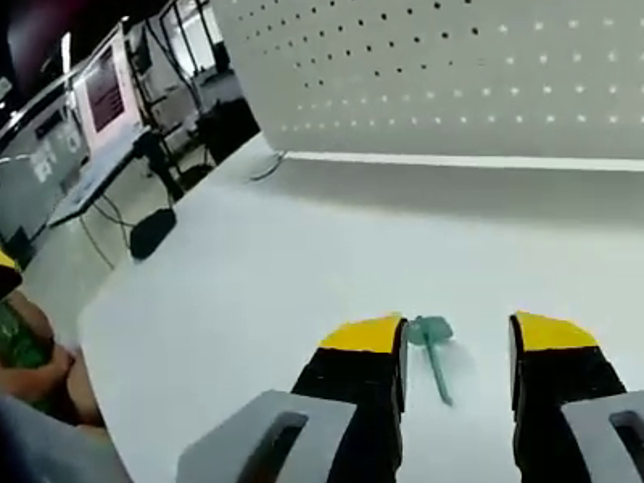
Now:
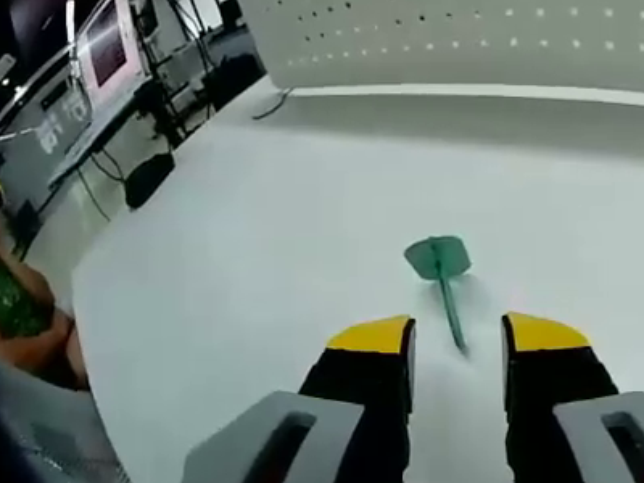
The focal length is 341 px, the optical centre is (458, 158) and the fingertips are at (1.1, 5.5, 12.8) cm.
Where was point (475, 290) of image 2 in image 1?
[460, 355]
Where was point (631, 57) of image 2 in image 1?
[606, 125]
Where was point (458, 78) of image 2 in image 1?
[444, 149]
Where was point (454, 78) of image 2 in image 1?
[441, 149]
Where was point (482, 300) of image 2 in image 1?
[464, 361]
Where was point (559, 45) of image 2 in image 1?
[538, 120]
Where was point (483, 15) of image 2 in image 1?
[466, 91]
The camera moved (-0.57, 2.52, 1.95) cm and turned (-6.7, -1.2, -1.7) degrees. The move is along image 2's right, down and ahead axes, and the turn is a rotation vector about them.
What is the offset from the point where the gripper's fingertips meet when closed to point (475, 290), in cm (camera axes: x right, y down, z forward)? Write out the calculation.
In image 1: (460, 355)
Lens distortion: too large to triangulate
Estimated depth ~ 15.4 cm
Right of the camera ~ 0.9 cm
Down from the camera ~ 6.3 cm
Offset = (right, down, depth) - fingertips = (0.9, 6.3, 15.4) - (1.1, 5.5, 12.8) = (-0.2, 0.8, 2.6) cm
Would closing now pinch that exact spot? no
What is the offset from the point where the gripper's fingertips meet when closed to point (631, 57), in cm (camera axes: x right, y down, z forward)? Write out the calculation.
In image 1: (606, 125)
Lens distortion: too large to triangulate
Estimated depth ~ 22.4 cm
Right of the camera ~ 13.0 cm
Down from the camera ~ -7.6 cm
Offset = (right, down, depth) - fingertips = (13.0, -7.6, 22.4) - (1.1, 5.5, 12.8) = (11.9, -13.1, 9.6) cm
Would closing now pinch that exact spot? no
